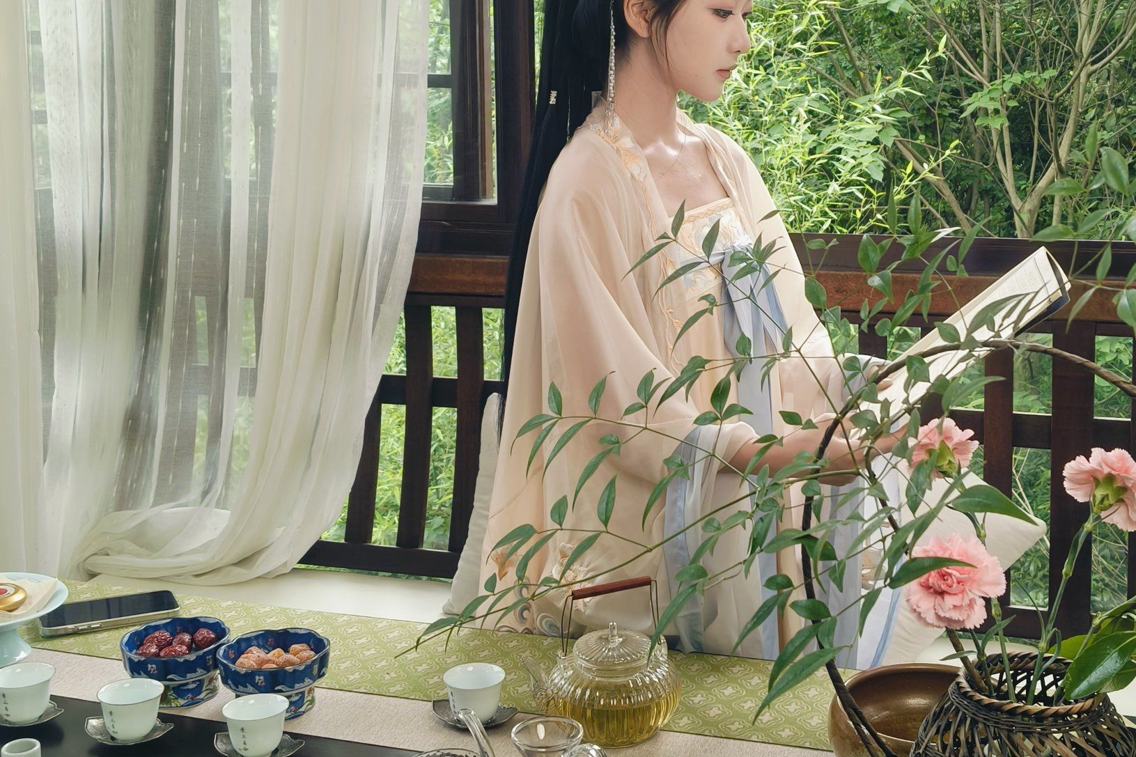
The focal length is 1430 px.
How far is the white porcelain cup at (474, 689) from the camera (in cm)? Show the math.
Edge pixels: (443, 677), (504, 677)
Real span ~ 5.9 cm
Span in the image = 504 - 443 = 61 px
Distance from the camera = focal length * real span / span in the image = 1430 * 5.9 / 61 = 138.3 cm
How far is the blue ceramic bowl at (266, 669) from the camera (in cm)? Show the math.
Edge pixels: (217, 661), (329, 661)
Real span ~ 11.2 cm
Span in the image = 329 - 217 = 112 px
Distance from the camera = focal length * real span / span in the image = 1430 * 11.2 / 112 = 143.0 cm
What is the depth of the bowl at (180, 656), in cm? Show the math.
Edge pixels: (121, 641), (227, 641)
Real span ~ 10.8 cm
Span in the image = 227 - 121 = 106 px
Distance from the camera = focal length * real span / span in the image = 1430 * 10.8 / 106 = 145.7 cm
